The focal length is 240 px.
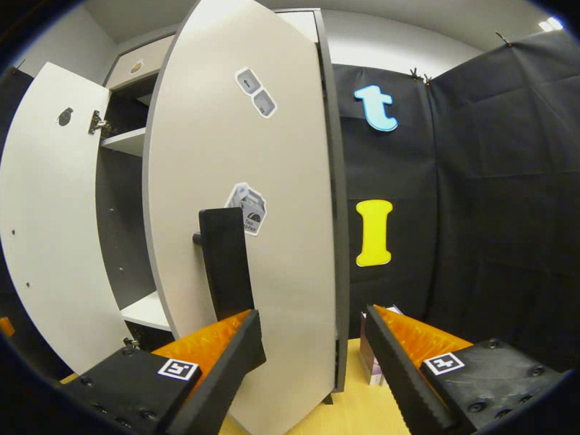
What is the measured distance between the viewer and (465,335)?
72.1cm

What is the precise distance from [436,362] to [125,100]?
27.59 inches

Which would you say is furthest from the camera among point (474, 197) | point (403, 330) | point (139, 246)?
point (474, 197)

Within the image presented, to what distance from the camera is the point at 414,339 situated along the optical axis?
89 mm

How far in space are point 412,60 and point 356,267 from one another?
146.0 cm

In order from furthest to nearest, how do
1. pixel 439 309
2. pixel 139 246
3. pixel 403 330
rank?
pixel 439 309
pixel 139 246
pixel 403 330

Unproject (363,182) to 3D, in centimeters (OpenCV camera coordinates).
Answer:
(31.6, -16.9, 95.1)

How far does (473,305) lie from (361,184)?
83.2 cm

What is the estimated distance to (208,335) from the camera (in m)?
0.109

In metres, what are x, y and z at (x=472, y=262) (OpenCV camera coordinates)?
(0.784, 0.233, 0.754)

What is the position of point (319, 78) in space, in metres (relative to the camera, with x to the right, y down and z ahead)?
(0.045, -0.256, 0.312)

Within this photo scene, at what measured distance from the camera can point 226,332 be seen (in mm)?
117

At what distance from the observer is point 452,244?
87.3cm

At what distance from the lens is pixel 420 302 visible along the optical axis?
1.006 m

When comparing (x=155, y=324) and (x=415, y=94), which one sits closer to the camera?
(x=155, y=324)

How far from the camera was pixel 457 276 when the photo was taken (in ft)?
2.727

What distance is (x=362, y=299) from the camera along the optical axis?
1010 millimetres

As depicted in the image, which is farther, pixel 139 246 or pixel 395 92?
pixel 395 92

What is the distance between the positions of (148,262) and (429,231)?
115.3cm

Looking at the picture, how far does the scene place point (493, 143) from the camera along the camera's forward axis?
60.2cm

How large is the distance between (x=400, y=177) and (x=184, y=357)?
1068mm

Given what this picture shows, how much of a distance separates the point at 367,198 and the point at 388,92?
0.644 metres

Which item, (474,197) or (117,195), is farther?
(474,197)
